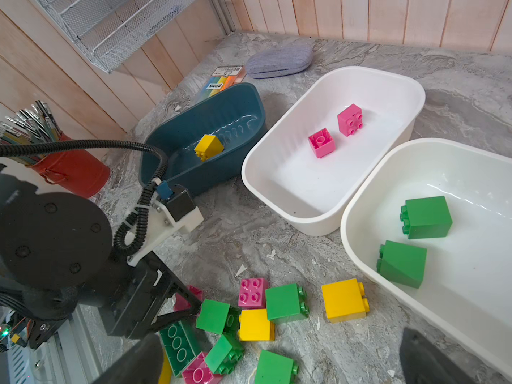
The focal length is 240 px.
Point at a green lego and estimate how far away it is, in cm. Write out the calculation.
Location: (425, 216)
Edge pixels: (423, 198), (428, 237)
Size in pixels = sqrt((428 - 423)**2 + (237 - 198)**2) = 39 px
True size ~ 4.2 cm
Depth = focal length * true size / size in pixels = 240 * 4.2 / 39 = 25.8 cm
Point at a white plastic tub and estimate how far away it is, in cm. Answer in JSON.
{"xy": [305, 186], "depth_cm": 37.1}
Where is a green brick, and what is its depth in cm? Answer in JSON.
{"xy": [401, 260], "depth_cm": 24.6}
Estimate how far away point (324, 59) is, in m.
0.519
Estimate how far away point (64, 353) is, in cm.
37.4
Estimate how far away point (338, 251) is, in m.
0.308
